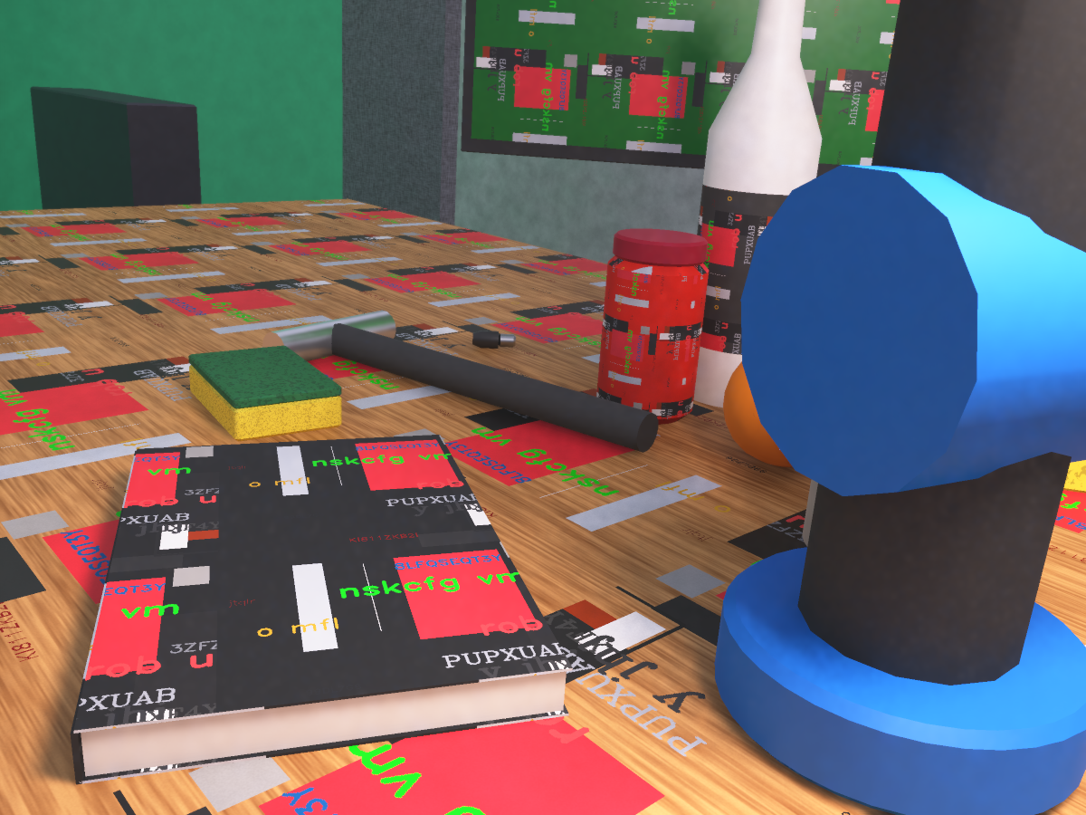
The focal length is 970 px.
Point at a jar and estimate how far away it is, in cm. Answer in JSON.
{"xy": [653, 321], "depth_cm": 61.6}
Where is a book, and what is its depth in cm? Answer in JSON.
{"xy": [304, 608], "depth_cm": 36.4}
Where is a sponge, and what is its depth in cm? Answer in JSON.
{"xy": [264, 392], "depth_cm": 57.6}
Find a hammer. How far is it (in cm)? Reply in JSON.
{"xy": [468, 378], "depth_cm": 65.6}
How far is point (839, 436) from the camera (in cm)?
29.8
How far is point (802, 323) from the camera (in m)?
0.31
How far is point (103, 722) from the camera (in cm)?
29.6
